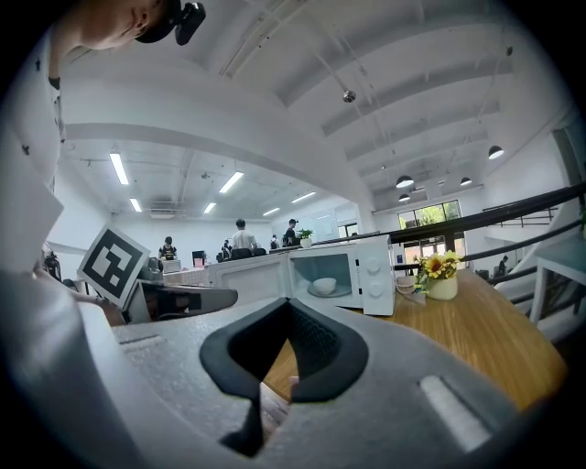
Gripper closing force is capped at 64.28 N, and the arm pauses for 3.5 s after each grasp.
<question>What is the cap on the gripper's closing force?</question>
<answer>64.28 N</answer>
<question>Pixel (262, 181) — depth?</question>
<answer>434.0 cm or so.</answer>
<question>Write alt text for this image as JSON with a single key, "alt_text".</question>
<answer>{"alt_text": "Fisheye view from a gripper facing an open toy-like white microwave and a pot of yellow flowers on a wooden table, with people in a bright white room behind."}</answer>
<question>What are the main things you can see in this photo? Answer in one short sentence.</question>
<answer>A black-edged gripper, a small white microwave with a bowl inside, a pot of yellow flowers, a wooden tabletop, a black-and-white marker and several people.</answer>
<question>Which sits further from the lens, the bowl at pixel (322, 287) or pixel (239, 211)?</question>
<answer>Pixel (239, 211), by depth.</answer>
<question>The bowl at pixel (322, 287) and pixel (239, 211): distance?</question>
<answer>About 541.1 cm apart.</answer>
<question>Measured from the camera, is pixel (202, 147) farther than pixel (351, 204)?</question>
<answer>no</answer>
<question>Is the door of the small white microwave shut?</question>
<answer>No, it's open.</answer>
